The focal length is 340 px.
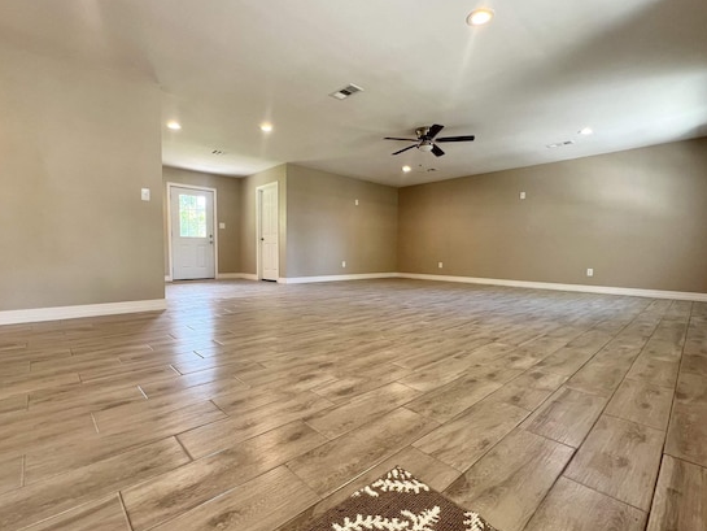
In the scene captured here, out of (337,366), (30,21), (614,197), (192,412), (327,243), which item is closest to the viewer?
(192,412)

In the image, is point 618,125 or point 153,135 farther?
point 618,125

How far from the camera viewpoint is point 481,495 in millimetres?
976

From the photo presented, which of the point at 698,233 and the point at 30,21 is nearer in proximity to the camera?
the point at 30,21

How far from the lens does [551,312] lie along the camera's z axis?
13.2 feet

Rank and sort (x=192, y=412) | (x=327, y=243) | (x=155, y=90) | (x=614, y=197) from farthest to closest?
(x=327, y=243) → (x=614, y=197) → (x=155, y=90) → (x=192, y=412)

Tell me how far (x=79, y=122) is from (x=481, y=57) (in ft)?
12.4

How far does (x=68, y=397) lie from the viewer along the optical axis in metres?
1.57

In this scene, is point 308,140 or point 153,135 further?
point 308,140

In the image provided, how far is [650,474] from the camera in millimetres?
1088

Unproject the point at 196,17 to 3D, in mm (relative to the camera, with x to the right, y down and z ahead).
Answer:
(-1168, -1833, 2584)

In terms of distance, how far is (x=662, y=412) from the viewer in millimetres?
1520

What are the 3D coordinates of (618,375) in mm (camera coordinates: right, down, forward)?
(1522, 639, 1957)

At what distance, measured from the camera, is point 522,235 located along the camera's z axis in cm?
697

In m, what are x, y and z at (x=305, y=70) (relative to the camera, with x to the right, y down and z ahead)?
(-0.47, -1.87, 3.35)

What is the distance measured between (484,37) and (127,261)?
13.0 feet

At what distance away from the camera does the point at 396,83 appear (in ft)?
11.8

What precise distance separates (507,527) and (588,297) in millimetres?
5575

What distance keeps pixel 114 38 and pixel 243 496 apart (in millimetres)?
3558

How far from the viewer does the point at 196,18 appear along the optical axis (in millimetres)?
2597

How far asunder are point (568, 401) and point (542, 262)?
5.81 m

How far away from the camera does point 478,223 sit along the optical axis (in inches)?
300

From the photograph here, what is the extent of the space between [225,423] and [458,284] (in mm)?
6434
